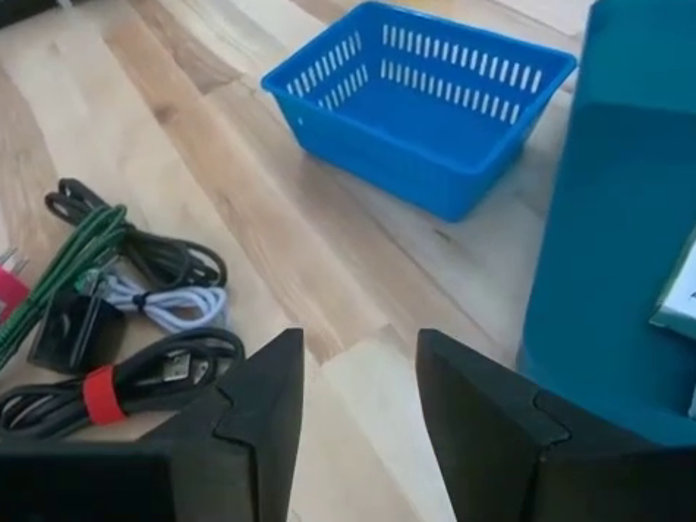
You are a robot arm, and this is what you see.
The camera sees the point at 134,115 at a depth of 0.39 m.
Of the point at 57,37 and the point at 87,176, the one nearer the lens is the point at 87,176.
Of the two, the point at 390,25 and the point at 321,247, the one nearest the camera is the point at 321,247.
